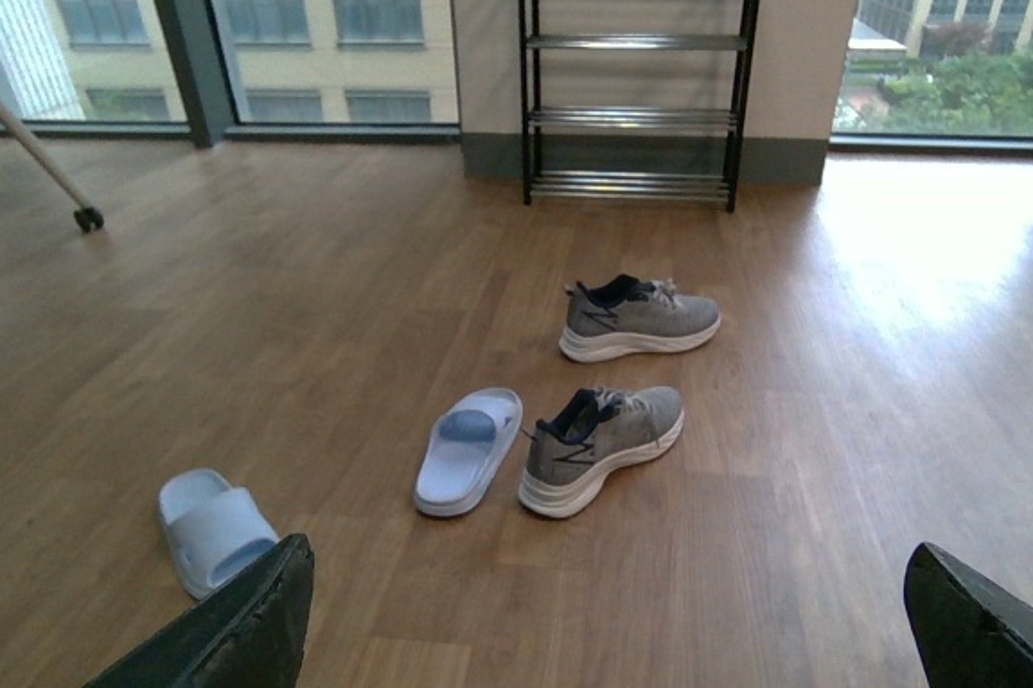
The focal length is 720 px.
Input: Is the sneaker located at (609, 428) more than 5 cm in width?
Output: Yes
